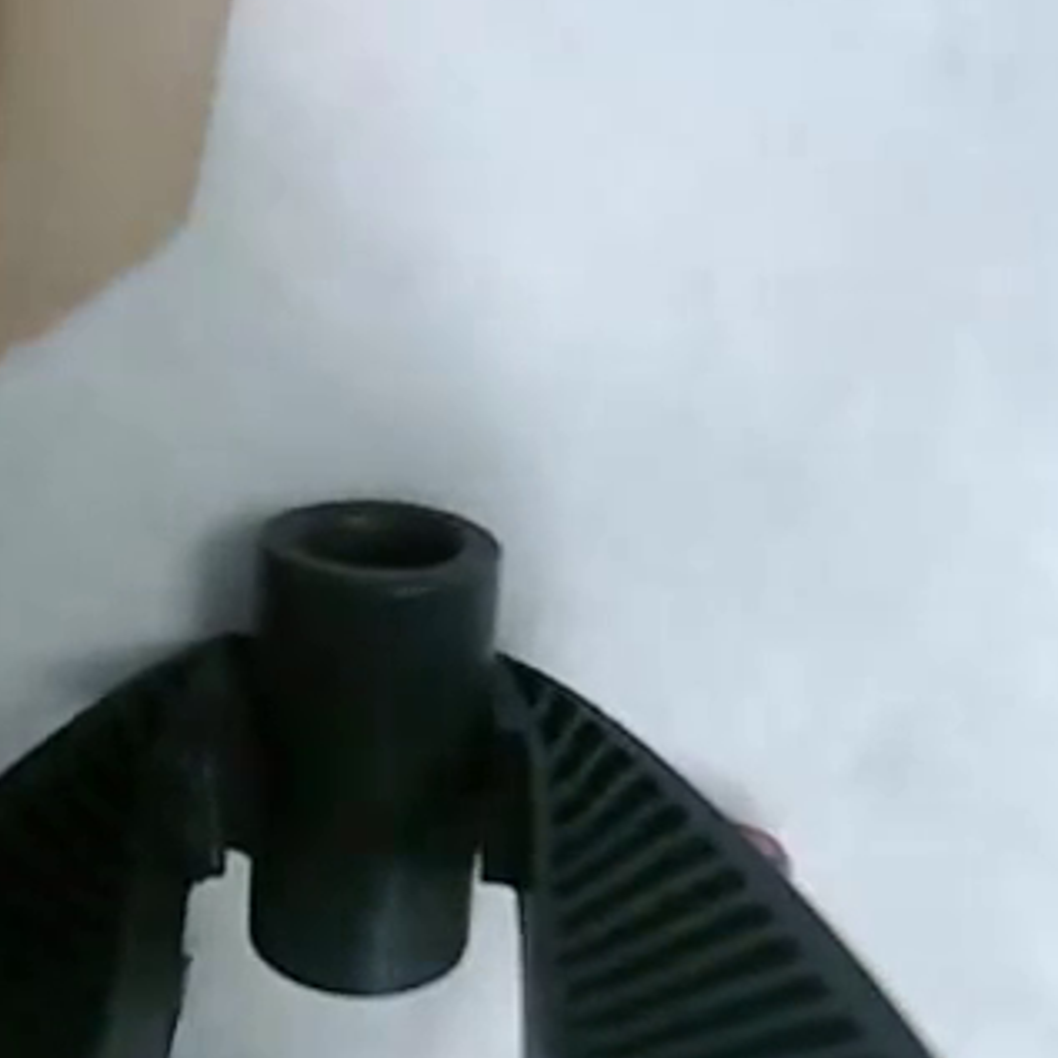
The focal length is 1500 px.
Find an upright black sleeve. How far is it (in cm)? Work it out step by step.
Position in the image: (372, 832)
Endpoints: (341, 992), (399, 501)
Apparent size = sqrt((399 - 341)**2 + (992 - 501)**2) = 494 px
True size ~ 4.3 cm
Distance from the camera = focal length * true size / apparent size = 1500 * 4.3 / 494 = 13.1 cm
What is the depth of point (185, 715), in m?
0.119
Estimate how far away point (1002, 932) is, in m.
0.147
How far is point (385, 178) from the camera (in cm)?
12.4
